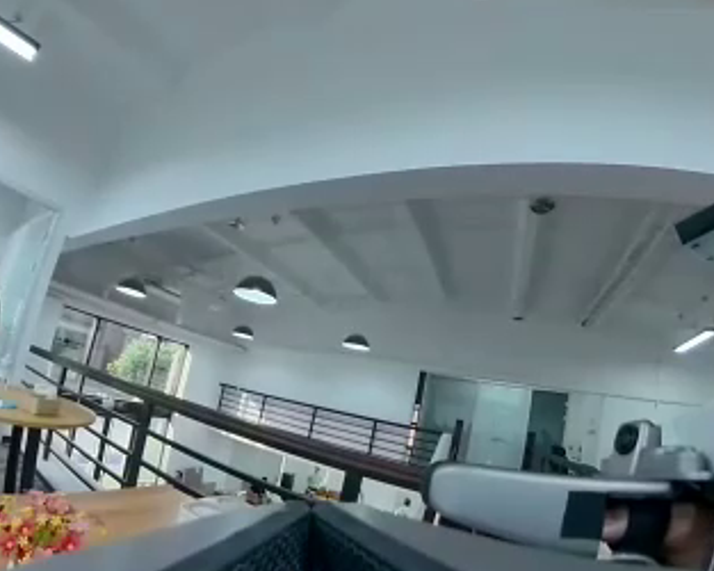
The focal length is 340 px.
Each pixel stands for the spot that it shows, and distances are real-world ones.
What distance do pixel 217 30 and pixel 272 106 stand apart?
41.89 inches

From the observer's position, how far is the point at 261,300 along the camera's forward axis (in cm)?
386.4

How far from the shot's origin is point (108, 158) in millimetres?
2978

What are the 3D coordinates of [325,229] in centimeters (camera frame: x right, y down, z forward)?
(-43.3, -78.1, 478.5)

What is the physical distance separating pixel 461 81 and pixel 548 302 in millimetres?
4882

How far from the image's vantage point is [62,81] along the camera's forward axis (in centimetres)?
239.6

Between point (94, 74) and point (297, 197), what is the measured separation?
2638 mm

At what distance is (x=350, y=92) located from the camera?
182.0cm

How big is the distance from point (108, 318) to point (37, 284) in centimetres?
298.7

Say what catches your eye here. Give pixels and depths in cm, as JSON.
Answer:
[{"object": "round table", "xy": [12, 407], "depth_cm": 105.4}]

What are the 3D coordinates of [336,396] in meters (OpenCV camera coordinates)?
(-0.383, 2.199, 6.612)

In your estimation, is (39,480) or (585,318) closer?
(39,480)

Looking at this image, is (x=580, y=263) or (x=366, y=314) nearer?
(x=580, y=263)

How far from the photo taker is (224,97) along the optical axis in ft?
7.641

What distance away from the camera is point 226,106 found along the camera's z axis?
7.423 feet

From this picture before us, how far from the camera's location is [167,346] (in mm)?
6026

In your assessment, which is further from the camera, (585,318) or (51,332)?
(585,318)

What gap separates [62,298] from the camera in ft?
14.460
